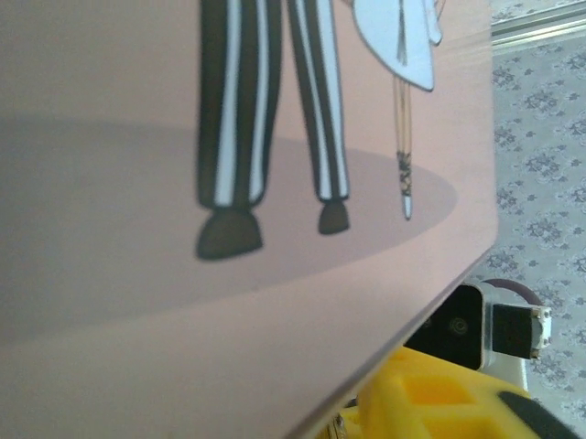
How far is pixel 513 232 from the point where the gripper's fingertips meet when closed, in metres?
0.628

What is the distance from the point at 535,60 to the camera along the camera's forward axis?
622mm

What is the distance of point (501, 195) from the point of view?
2.019ft

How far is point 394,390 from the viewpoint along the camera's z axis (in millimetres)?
64

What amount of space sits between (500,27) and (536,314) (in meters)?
0.645

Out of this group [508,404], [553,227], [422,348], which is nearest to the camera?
[508,404]

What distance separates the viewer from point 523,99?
0.622 metres

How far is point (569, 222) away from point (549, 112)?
0.188 m

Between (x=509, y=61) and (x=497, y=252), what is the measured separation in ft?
1.137

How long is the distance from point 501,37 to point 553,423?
752mm

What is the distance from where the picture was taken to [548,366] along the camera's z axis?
551mm

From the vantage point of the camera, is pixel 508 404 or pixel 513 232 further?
pixel 513 232

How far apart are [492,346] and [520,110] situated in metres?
0.608

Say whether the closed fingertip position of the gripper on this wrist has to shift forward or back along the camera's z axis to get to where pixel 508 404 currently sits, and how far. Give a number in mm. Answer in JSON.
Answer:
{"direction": "back", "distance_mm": 35}

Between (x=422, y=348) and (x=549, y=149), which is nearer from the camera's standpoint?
(x=422, y=348)

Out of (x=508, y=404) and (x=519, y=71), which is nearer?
(x=508, y=404)

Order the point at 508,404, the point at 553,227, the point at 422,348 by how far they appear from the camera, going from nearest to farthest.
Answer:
the point at 508,404
the point at 422,348
the point at 553,227

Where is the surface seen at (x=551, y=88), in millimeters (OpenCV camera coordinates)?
(443, -223, 604)

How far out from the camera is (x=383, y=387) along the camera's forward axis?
0.217 feet

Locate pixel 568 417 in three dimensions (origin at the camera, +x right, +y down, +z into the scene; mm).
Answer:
(412, 295, 531)

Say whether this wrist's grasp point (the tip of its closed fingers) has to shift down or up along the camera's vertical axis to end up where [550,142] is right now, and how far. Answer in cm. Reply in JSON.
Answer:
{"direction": "up", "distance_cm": 16.4}

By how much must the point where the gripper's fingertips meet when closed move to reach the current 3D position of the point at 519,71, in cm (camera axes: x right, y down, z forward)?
(40.4, -29.7, 53.8)

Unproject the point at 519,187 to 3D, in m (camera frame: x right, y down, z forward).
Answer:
(0.388, -0.055, 0.604)

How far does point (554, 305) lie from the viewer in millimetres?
558

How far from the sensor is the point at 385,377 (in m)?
0.068

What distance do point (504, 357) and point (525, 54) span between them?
66.9cm

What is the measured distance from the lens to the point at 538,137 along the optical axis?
60.1cm
